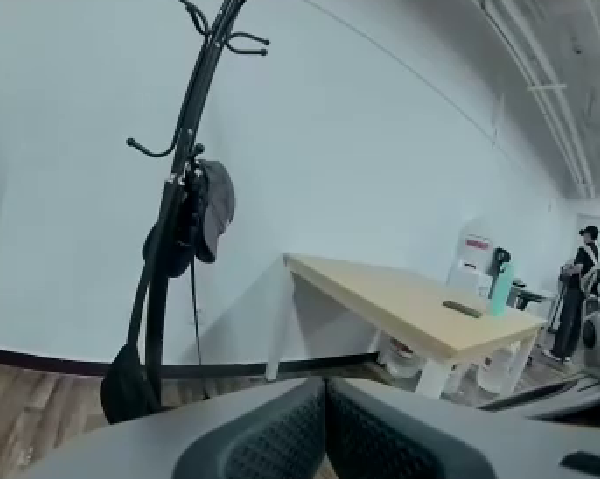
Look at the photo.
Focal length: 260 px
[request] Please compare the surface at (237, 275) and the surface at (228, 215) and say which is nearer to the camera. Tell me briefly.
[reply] The nearer one is the surface at (228, 215).
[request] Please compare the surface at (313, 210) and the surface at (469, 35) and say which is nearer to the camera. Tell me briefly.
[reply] The nearer one is the surface at (313, 210).
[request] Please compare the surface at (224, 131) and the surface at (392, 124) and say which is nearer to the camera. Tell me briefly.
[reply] The nearer one is the surface at (224, 131).
